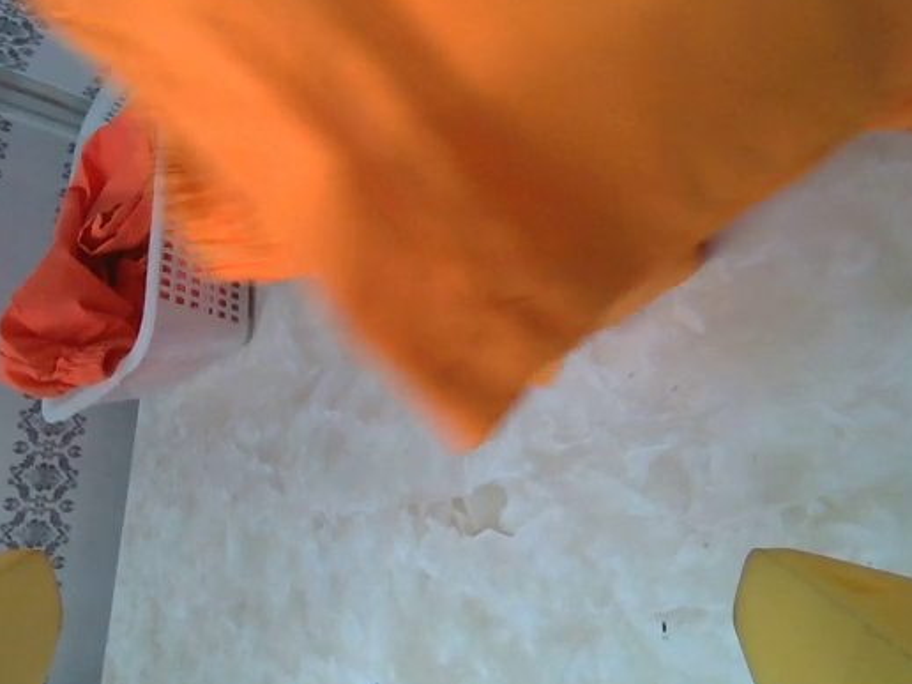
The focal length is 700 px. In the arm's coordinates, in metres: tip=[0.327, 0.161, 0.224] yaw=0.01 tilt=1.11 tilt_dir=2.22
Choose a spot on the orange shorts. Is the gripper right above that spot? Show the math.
Orange shorts: pixel (501, 121)
Spot straight below the gripper: (908, 575)
Gap right in the image ≈ -0.012 m
Gap up in the image ≈ 0.102 m
Image right, in the arm's axes = (cos(yaw), sin(yaw)) = (cos(0.01), sin(0.01)) = (1.000, 0.010)
Image up, in the arm's axes = (-sin(yaw), cos(yaw)) = (-0.010, 1.000)
Move = gap right * image right + gap up * image up = -0.012 * (1.000, 0.010) + 0.102 * (-0.010, 1.000) = (-0.013, 0.102) m
Target = tip + move = (0.327, 0.161) + (-0.013, 0.102) = (0.314, 0.263) m
Distance to move = sqrt((-0.013)^2 + 0.102^2) = 0.103 m
Lined up (within 0.02 m)? 0.103 >= 0.02, so no
